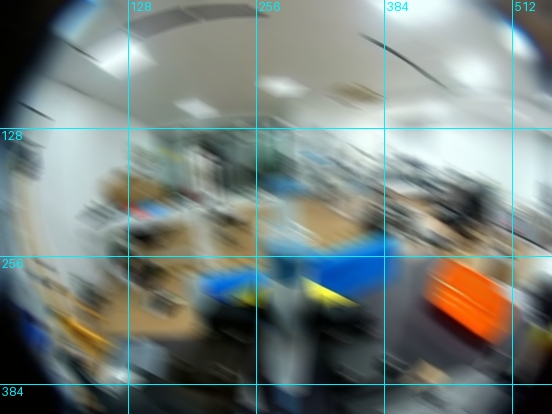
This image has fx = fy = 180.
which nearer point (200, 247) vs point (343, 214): point (200, 247)
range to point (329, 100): 13ft
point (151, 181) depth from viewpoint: 13ft
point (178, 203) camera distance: 5ft
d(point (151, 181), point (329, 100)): 17ft
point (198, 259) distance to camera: 7ft
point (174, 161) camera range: 16ft
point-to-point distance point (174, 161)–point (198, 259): 14ft
